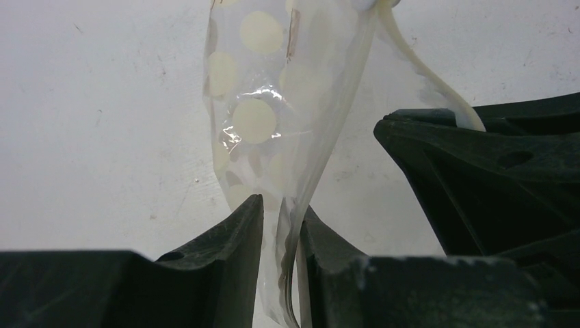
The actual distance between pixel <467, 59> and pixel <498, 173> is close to 33.0 cm.
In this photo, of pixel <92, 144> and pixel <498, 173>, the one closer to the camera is pixel <498, 173>.
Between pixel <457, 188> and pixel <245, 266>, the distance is 8.9 cm.
